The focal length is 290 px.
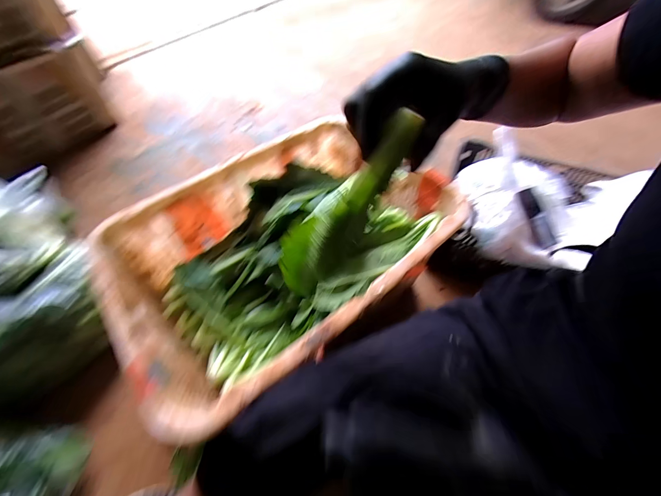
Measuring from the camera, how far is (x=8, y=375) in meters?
0.633

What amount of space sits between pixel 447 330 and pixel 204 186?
1.993ft

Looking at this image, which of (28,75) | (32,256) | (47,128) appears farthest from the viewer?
(47,128)

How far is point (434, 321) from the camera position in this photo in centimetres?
43.1

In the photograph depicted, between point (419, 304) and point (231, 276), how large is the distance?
55.0 centimetres

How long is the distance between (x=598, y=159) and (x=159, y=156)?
7.383 feet

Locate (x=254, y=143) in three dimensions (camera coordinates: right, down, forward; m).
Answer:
(-0.404, -0.556, 1.513)

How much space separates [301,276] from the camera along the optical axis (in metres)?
0.332

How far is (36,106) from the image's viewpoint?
1.304m

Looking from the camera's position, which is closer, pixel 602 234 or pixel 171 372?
pixel 171 372

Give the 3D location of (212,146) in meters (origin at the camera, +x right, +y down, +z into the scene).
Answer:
(-0.593, -0.510, 1.432)

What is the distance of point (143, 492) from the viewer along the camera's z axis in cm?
59.9

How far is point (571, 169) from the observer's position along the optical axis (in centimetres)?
92.9

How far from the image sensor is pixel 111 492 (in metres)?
0.648

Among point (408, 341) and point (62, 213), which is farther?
point (62, 213)

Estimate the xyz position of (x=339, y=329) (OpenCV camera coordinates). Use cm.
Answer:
(1.4, 12.6, 44.2)

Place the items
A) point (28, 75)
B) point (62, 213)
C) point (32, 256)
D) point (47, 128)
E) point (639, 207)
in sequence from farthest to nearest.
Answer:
point (47, 128)
point (28, 75)
point (62, 213)
point (32, 256)
point (639, 207)

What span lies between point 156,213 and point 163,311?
219mm

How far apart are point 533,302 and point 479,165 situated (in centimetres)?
62.1

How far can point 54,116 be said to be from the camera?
4.485 feet

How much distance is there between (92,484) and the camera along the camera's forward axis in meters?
0.650

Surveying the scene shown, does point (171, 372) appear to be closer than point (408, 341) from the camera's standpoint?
No

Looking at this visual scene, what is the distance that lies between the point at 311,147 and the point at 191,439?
715mm
